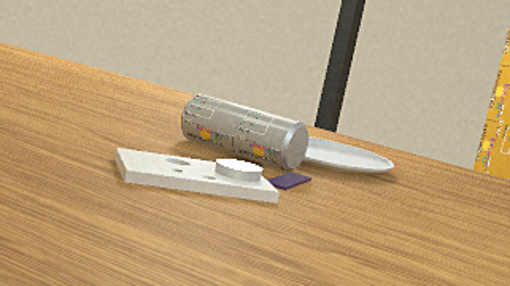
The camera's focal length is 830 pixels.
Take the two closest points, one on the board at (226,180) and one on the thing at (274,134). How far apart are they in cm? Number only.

5.4

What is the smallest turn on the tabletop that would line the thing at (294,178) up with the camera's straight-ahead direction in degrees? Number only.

21

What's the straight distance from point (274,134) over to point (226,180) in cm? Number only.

14.1

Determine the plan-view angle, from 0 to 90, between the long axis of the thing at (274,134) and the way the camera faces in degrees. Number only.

61

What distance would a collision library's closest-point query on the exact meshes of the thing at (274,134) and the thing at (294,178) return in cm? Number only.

0.6

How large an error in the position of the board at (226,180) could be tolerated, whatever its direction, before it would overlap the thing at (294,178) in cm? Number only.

0.6

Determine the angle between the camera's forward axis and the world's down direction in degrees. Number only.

80

